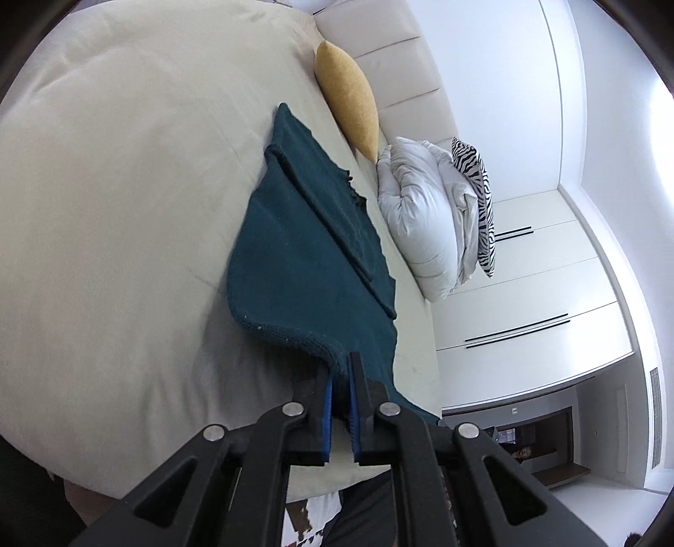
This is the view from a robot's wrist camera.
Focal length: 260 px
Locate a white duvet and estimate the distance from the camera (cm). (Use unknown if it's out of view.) 426,219, 80.7 cm
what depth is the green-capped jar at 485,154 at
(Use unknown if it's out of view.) unknown
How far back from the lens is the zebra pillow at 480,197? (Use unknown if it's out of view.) approx. 81.5 cm
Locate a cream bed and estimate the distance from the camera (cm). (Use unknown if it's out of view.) 126,210, 12.2 cm
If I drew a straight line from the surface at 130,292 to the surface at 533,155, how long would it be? approx. 284.9 cm
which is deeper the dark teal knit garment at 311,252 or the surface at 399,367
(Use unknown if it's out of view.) the surface at 399,367
